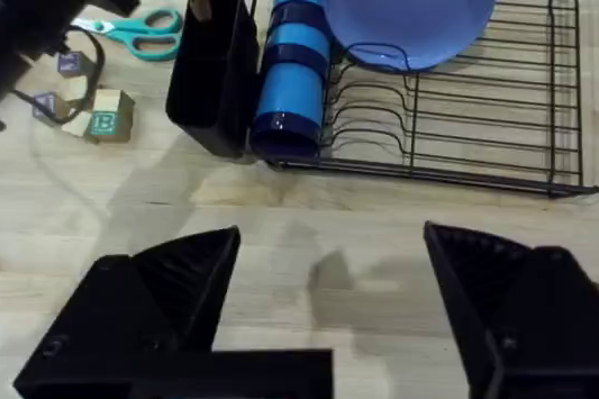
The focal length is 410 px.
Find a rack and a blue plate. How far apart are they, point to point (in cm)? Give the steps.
Rack: pixel (490, 124), depth ≈ 50.6 cm
Blue plate: pixel (413, 23), depth ≈ 47.0 cm
Offset in the image plane ≈ 15.0 cm
Depth offset = 50.6 − 47.0 = 3.6 cm
Straight-line distance = √(offset in the image plane² + depth offset²) = √(15.0² + 3.6²) = 15.4 cm
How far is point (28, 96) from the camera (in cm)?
53.4
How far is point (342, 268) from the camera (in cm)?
47.0
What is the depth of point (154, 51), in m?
0.547
